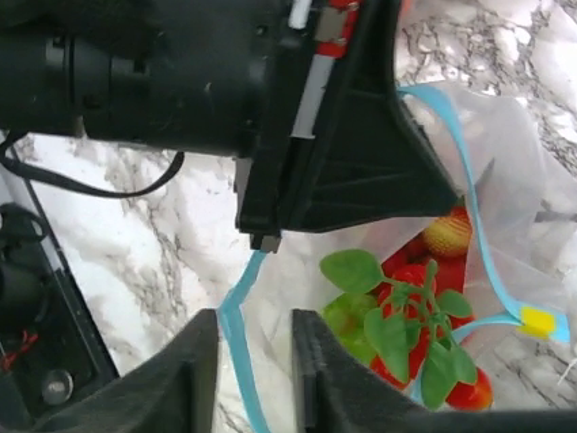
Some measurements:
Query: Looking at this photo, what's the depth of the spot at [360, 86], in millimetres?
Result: 175 mm, roughly.
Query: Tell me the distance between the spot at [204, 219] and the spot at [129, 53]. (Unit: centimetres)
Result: Around 31.7 cm, point to point.
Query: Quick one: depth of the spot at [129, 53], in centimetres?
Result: The spot at [129, 53] sits about 15.7 cm away.
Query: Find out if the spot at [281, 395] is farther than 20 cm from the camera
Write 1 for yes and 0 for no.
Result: 1
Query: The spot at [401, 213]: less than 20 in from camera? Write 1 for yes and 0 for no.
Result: 1
